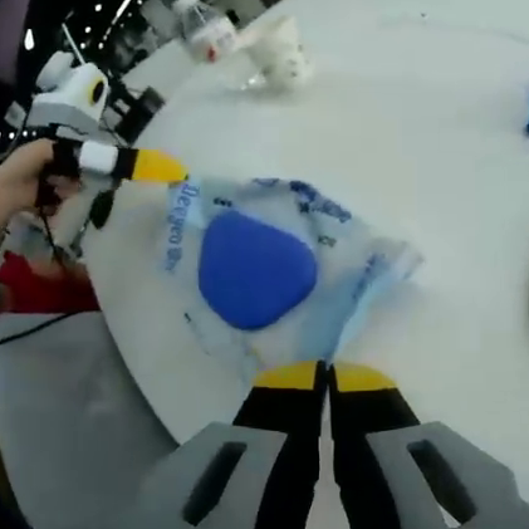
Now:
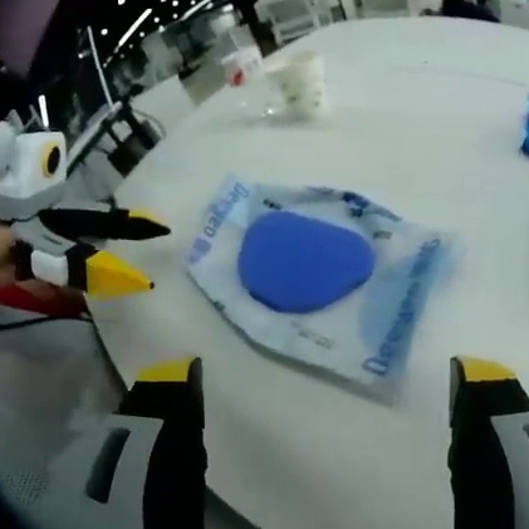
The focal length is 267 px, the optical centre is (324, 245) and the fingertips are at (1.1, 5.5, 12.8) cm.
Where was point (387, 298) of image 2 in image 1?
[324, 320]
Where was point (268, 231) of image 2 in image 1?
[222, 236]
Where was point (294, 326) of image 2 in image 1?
[243, 343]
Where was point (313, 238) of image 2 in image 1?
[260, 246]
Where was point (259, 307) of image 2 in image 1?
[217, 321]
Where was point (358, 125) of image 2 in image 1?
[334, 96]
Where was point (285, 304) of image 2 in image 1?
[235, 320]
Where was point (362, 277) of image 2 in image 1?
[303, 292]
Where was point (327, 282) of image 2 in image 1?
[270, 296]
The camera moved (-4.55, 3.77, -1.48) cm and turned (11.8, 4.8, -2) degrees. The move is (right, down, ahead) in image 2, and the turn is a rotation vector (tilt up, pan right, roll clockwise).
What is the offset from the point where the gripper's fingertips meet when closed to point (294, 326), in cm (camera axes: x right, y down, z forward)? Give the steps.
Same point in image 1: (243, 343)
Lens distortion: small
With the camera's turn undone = (243, 343) rotated by (-11.8, -4.8, 2) degrees = (203, 412)
Disparity in x = 203 - 294 = -91 px
Pixels from centre = 203 - 324 = -121 px
Depth = (focal length × move right - pixels from centre × move ahead) / disparity = (267 × (-4.55) - (-121) × (-1.48)) / (-91) = (-1214.85 - 179.08) / (-91) = -1393.93 / (-91) = 15.3 cm
Right of the camera ≈ -1.8 cm
Down from the camera ≈ 4.8 cm
Offset = (right, down, depth) - fingertips = (-1.8, 4.8, 15.3) - (1.1, 5.5, 12.8) = (-2.9, -0.7, 2.5) cm
Would the fingertips close on that exact spot? no
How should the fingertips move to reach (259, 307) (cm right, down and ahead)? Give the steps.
Same point in image 1: (217, 321)
Lens distortion: large, but it has little effect on this depth
With the camera's turn undone = (217, 321) rotated by (-11.8, -4.8, 2) degrees = (175, 385)
Disparity in x = 175 - 259 = -84 px
Pixels from centre = 175 - 324 = -149 px
Depth = (focal length × move right - pixels from centre × move ahead) / disparity = (267 × (-4.55) - (-149) × (-1.48)) / (-84) = (-1214.85 - 220.52) / (-84) = -1435.37 / (-84) = 17.1 cm
Right of the camera ≈ -4.3 cm
Down from the camera ≈ 4.1 cm
Offset = (right, down, depth) - fingertips = (-4.3, 4.1, 17.1) - (1.1, 5.5, 12.8) = (-5.4, -1.4, 4.3) cm
Would the fingertips close on that exact spot? no
